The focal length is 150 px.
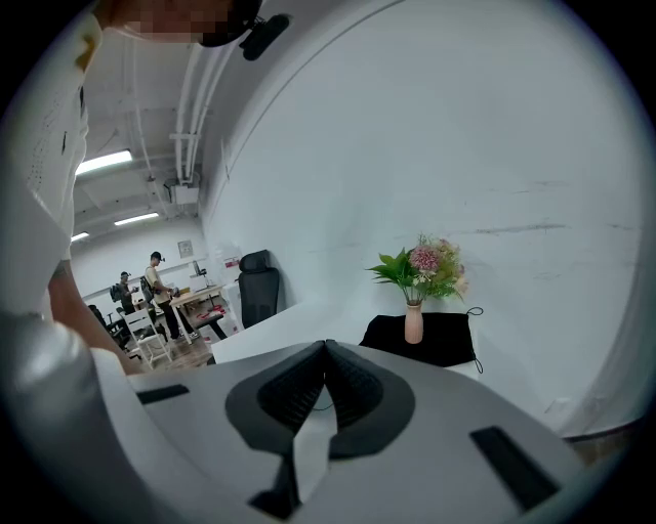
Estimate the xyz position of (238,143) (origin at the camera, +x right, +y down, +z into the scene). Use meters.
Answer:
(-0.863, -1.169, 1.150)

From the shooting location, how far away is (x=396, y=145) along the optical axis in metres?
0.41

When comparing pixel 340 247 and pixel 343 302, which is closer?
pixel 340 247

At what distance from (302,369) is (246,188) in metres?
1.51

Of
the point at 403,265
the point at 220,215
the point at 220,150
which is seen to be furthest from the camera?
the point at 220,215

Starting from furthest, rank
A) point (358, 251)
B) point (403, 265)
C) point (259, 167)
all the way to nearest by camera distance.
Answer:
1. point (259, 167)
2. point (358, 251)
3. point (403, 265)

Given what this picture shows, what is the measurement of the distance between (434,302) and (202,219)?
16.143 ft

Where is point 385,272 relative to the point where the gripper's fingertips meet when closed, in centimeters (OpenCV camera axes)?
(17.1, -2.9, 31.4)

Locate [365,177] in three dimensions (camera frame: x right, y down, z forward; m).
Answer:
(0.139, -0.319, 0.517)

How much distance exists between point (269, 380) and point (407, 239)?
529mm

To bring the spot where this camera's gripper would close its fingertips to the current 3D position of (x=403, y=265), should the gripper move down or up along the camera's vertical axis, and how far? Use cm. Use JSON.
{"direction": "up", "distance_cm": 4.9}

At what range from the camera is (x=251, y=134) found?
95.9 centimetres

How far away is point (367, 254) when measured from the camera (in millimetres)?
594

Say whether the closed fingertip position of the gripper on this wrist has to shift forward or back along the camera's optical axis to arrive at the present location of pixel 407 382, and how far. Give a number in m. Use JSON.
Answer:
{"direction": "back", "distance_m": 0.055}

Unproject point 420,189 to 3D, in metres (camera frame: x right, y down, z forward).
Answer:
(0.286, -0.229, 0.408)

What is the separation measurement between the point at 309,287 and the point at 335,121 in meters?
0.84

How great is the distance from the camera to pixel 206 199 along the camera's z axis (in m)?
2.56

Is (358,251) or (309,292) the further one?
(309,292)

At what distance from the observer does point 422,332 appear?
1.311 ft

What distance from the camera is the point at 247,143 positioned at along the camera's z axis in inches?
40.41

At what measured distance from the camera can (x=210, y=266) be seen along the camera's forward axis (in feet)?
12.16

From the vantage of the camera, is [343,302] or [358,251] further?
[343,302]

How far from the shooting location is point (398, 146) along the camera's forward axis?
40.7 centimetres

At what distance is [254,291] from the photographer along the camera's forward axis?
1.17 meters

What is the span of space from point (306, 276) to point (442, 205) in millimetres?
728

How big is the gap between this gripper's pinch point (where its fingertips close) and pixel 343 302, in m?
0.65

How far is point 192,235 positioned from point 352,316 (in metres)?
5.24
